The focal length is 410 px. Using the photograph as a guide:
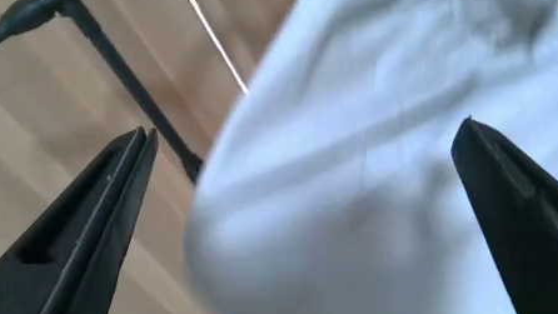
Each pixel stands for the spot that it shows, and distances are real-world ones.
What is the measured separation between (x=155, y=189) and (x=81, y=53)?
0.975 ft

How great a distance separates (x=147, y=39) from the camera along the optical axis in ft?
2.289

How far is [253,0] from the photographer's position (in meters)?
0.718

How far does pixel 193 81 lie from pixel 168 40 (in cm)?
8.6

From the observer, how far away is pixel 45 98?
2.233 ft

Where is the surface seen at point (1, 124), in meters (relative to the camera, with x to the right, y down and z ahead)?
(-0.468, -0.055, 0.677)

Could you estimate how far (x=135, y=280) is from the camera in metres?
0.921

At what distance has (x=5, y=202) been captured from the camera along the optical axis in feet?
2.434

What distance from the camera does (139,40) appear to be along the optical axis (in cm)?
69.7

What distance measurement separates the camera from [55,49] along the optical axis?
653mm

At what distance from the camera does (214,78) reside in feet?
2.486

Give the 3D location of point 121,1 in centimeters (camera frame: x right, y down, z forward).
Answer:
(-25.6, -25.4, 65.9)

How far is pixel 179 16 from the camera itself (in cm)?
68.9

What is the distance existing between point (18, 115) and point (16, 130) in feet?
0.093

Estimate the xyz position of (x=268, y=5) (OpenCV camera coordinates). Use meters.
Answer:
(-0.019, -0.273, 0.732)

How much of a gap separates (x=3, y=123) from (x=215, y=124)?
366 mm
